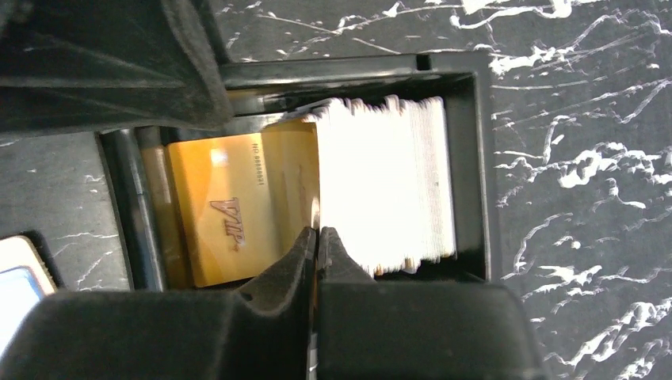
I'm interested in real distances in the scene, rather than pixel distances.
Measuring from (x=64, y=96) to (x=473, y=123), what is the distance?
0.16m

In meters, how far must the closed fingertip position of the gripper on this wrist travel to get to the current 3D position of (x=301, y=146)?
0.05

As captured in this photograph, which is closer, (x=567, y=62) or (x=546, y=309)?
(x=567, y=62)

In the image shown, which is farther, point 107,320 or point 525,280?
point 525,280

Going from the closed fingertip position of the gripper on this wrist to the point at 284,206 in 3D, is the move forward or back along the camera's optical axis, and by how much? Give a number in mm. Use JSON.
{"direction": "forward", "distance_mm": 48}

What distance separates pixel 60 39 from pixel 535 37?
0.929 ft

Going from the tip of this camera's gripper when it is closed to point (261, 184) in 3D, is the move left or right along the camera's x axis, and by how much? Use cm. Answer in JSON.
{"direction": "left", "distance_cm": 3.8}

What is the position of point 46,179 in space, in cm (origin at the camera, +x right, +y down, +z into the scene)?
(-15.4, -0.8, 18.0)

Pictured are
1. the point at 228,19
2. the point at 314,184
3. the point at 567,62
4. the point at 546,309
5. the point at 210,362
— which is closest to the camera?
the point at 210,362

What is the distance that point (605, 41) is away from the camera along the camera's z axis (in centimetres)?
26.9

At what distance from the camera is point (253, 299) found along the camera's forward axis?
39 millimetres

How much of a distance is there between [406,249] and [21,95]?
0.16m

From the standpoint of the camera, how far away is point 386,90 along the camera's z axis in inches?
6.66

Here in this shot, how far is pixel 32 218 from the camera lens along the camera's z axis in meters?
0.18

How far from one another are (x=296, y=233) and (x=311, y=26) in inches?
4.91

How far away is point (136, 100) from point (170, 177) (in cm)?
8.7

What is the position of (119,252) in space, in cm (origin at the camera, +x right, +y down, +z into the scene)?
(-12.4, 3.4, 19.4)

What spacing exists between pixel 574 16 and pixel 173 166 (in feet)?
1.00

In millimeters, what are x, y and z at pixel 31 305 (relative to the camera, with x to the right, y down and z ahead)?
(-161, 59, 179)

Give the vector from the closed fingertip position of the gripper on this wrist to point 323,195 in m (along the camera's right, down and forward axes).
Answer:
(0.002, -0.016, 0.012)

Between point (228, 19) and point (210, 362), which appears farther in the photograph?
point (228, 19)

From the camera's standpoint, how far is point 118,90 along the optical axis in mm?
101

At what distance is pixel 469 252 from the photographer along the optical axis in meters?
0.18

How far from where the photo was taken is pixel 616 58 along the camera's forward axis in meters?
0.27

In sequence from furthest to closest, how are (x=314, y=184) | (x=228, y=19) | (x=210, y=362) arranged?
(x=228, y=19)
(x=314, y=184)
(x=210, y=362)

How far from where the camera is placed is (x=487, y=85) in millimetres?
163

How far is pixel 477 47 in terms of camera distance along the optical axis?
9.41 inches
